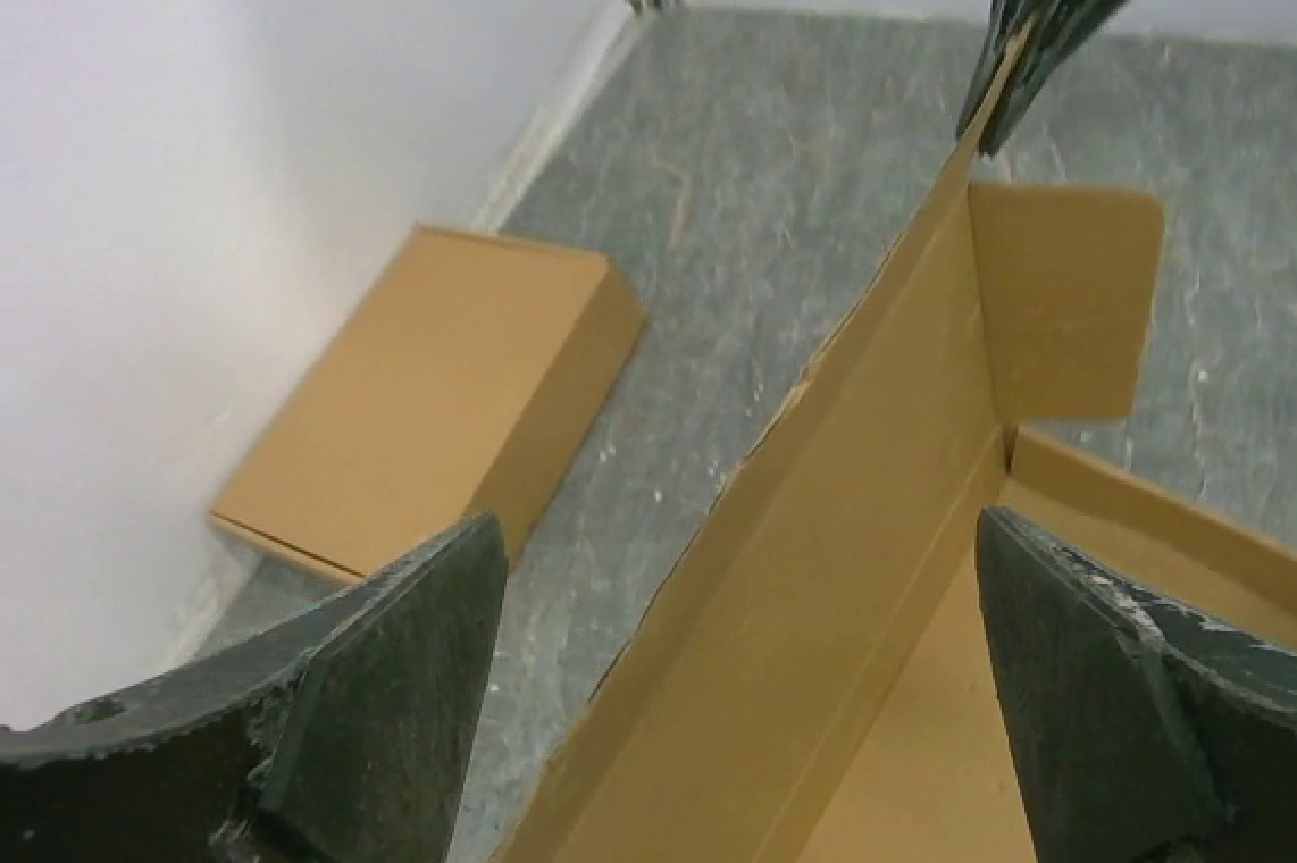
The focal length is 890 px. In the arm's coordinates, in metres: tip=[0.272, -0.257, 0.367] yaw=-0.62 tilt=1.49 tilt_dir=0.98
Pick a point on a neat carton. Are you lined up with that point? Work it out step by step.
Neat carton: pixel (825, 857)
Going straight down, the gripper lands at: (932, 850)
Gap right in the picture ≈ -0.052 m
Gap up in the picture ≈ -0.001 m
Picture right, in the arm's axes = (cos(yaw), sin(yaw)) = (cos(-0.62), sin(-0.62)) = (0.814, -0.581)
Picture up, in the arm's axes = (-sin(yaw), cos(yaw)) = (0.581, 0.814)
Move = gap right · picture right + gap up · picture up = -0.052 · (0.814, -0.581) + (-0.001) · (0.581, 0.814) = (-0.043, 0.029) m
Target = tip + move = (0.272, -0.257) + (-0.043, 0.029) = (0.229, -0.228) m
Distance to move = √((-0.043)² + 0.029²) = 0.052 m
Lined up (within 0.02 m)? 0.052 ≥ 0.02, so no
